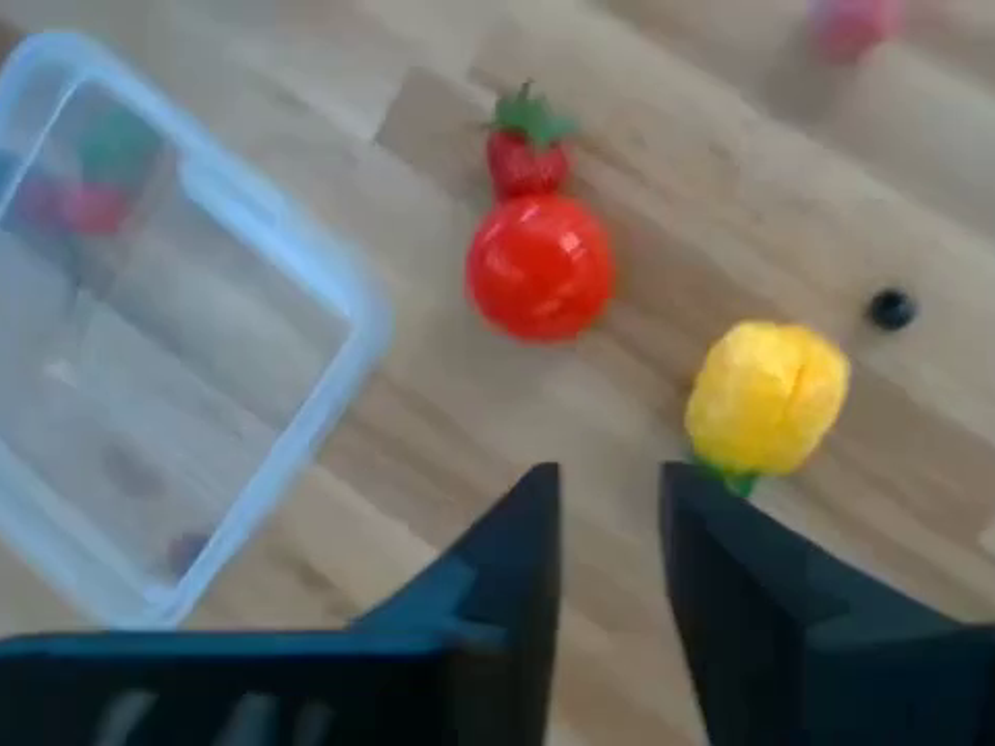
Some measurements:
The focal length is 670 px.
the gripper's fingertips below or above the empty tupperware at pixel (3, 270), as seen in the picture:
below
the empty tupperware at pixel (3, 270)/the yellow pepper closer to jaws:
yellow pepper
